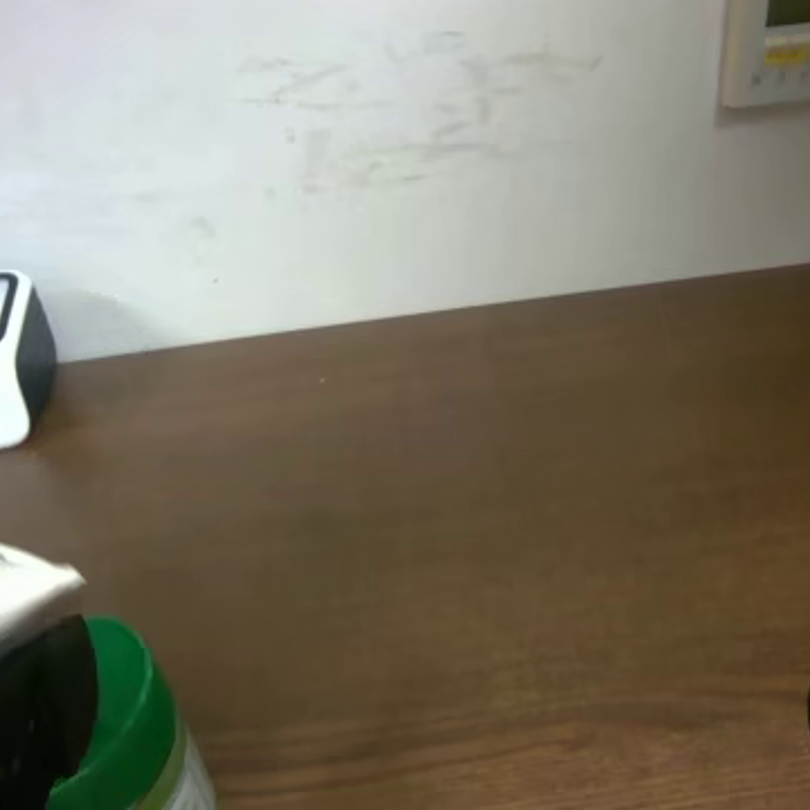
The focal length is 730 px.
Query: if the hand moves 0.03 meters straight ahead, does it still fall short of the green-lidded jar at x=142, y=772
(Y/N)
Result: Y
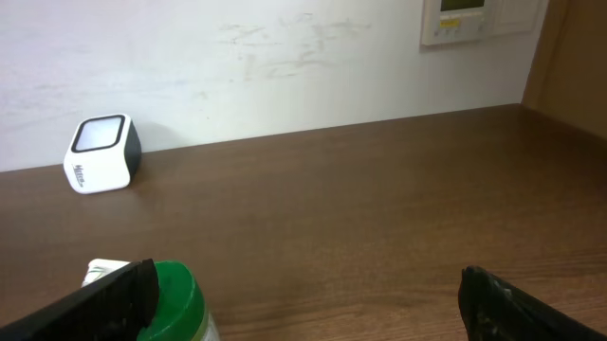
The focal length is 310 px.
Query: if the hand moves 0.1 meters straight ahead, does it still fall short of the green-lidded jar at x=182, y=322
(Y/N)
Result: N
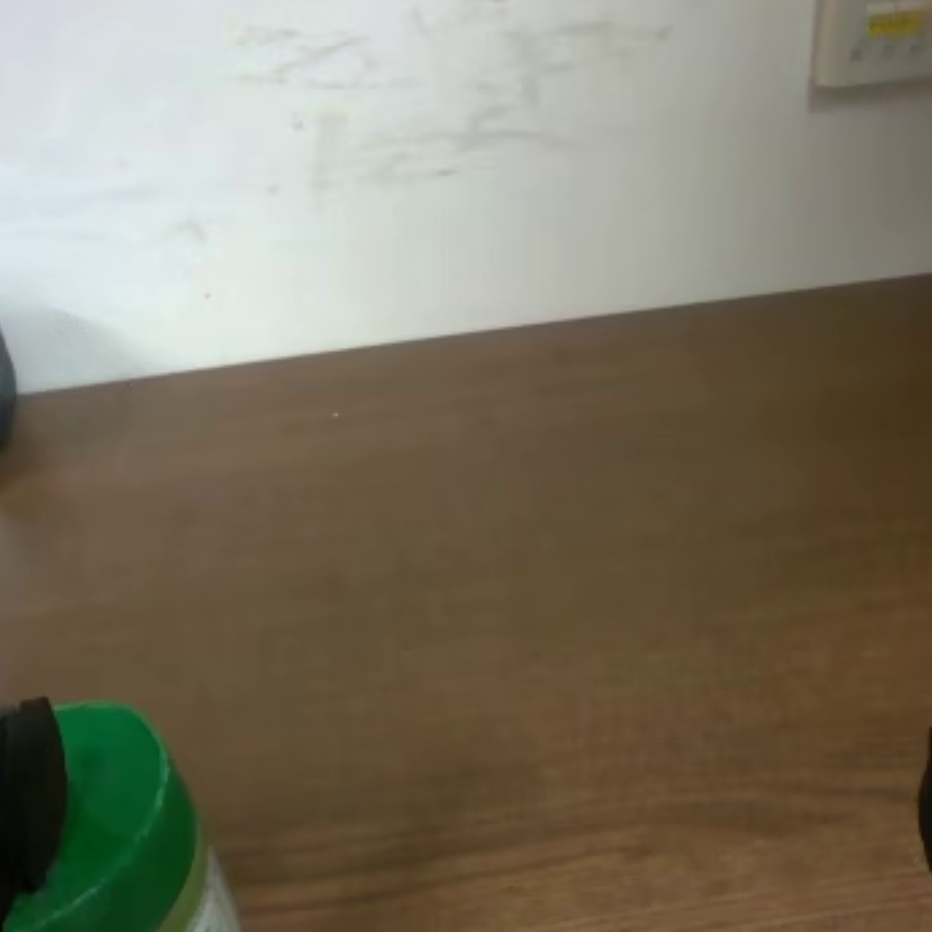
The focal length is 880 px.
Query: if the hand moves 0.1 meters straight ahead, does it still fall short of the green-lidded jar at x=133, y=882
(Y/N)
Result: N
